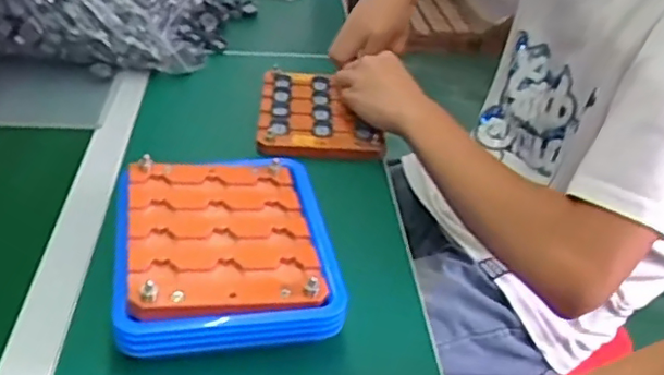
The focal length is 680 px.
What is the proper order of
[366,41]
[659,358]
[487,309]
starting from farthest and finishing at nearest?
1. [366,41]
2. [487,309]
3. [659,358]

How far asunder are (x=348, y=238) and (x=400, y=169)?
0.207 meters

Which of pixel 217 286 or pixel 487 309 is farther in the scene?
pixel 487 309

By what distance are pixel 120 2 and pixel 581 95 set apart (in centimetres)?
61.5

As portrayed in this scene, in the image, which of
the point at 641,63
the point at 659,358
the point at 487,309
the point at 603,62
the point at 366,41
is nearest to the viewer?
the point at 659,358

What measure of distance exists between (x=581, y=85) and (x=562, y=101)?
0.103 ft

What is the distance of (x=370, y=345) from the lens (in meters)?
0.759

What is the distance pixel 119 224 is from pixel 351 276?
0.978 ft

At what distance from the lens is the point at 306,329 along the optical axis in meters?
0.509

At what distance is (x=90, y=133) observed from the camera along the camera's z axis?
0.792 metres

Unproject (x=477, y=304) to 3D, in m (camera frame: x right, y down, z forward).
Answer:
(0.162, 0.130, 0.754)

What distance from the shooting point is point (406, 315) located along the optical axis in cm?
78.4

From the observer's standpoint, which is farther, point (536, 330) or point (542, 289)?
point (536, 330)

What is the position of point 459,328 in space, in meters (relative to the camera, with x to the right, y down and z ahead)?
(0.142, 0.156, 0.749)

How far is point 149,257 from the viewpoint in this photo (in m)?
0.528

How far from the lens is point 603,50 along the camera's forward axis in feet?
2.243

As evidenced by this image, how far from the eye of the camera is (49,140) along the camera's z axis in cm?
78.2

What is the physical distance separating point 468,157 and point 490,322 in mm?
211

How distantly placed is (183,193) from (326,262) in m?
0.150

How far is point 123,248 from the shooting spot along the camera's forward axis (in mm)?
537

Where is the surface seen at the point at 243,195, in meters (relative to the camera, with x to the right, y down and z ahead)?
(-0.081, 0.007, 0.617)

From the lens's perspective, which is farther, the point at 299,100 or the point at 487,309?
the point at 299,100

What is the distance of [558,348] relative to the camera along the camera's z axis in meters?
0.774
